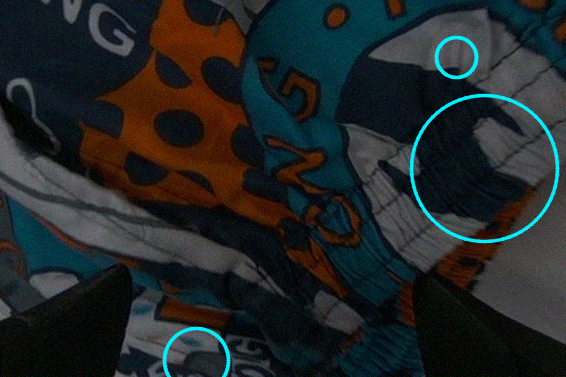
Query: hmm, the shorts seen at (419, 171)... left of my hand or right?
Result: right
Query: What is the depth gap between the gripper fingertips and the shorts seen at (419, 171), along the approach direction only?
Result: around 18 mm
